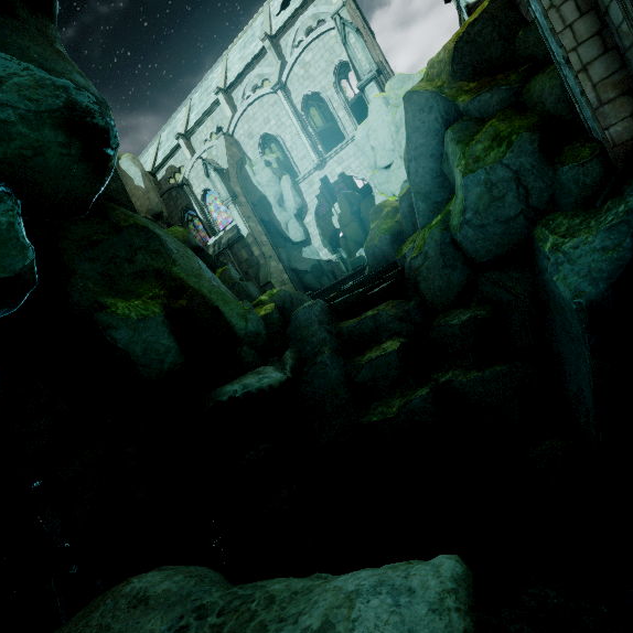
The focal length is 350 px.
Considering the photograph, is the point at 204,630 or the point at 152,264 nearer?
the point at 204,630

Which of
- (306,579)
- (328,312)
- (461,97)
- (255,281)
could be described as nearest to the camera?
(306,579)

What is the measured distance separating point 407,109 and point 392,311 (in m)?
5.19

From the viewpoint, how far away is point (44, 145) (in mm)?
6674

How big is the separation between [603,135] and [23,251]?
1026 cm

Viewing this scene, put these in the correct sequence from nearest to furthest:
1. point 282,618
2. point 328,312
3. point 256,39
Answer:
point 282,618, point 328,312, point 256,39

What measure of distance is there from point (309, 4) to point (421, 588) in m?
35.8

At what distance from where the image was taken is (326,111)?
1505 inches

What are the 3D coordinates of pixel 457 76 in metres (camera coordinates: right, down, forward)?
(3.33, -5.71, 8.66)

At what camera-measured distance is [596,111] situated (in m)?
5.76

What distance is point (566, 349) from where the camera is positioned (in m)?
6.54

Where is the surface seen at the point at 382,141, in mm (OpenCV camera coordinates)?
(3507, -9424, 19402)

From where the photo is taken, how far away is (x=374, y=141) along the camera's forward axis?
19725 mm

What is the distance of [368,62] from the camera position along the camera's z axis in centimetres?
1965

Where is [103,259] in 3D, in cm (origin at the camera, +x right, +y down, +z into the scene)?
(-516, -137, 843)

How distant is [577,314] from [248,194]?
26214 millimetres

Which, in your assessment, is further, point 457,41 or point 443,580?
point 457,41

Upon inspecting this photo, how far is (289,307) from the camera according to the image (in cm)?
1205

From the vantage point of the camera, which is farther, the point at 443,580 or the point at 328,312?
the point at 328,312

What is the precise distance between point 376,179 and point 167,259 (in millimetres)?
14565

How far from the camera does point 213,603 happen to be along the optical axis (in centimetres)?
421

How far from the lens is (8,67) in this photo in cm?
636

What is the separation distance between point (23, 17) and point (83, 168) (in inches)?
166
